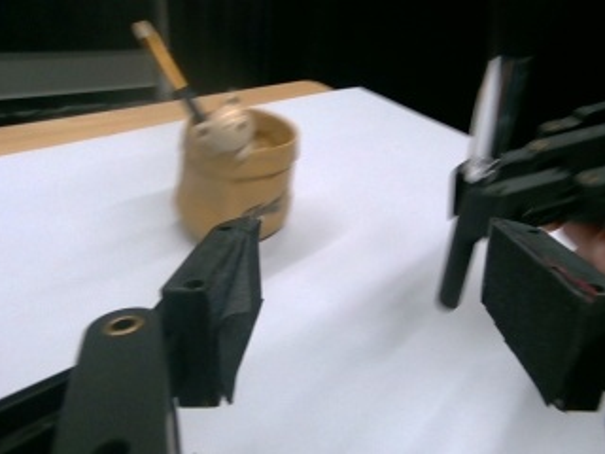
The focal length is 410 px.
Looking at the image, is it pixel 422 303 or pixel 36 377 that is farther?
pixel 422 303

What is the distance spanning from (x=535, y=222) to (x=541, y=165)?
1.50 inches

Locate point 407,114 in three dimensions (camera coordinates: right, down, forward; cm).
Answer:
(15.2, -16.2, 58.3)

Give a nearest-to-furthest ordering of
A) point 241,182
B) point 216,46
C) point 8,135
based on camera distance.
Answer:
point 241,182, point 8,135, point 216,46

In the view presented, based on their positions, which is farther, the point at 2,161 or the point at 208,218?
the point at 2,161

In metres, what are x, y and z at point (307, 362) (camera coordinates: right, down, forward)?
(0.003, 0.076, 0.231)

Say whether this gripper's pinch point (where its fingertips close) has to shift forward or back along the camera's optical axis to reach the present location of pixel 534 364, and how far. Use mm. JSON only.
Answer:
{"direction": "back", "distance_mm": 36}

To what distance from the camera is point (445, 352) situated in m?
0.248

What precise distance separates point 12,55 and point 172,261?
1.539 m

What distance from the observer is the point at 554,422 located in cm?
21.8

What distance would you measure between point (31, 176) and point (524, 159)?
0.353 m

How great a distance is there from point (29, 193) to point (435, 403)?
0.319m

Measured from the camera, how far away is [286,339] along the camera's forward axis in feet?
0.794

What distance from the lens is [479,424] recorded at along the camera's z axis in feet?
0.696

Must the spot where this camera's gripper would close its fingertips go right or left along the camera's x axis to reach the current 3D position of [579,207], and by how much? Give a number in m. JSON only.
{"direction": "right", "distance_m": 0.091}

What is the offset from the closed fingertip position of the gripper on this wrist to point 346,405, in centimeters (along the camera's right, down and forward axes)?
(0.5, 8.6, 10.0)

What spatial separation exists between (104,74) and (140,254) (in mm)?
1570

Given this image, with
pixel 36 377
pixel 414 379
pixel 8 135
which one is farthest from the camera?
pixel 8 135

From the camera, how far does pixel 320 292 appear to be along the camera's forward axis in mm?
277

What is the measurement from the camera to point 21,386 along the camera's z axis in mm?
202

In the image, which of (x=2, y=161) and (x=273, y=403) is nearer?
(x=273, y=403)

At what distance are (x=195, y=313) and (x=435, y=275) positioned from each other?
266 mm

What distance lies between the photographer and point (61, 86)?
1537mm

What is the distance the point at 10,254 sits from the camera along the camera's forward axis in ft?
0.884

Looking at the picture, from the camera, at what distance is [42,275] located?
0.259 m

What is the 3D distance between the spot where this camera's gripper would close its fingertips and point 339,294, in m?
0.169

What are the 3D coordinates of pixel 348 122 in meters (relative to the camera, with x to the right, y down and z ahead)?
(0.061, -0.136, 0.528)
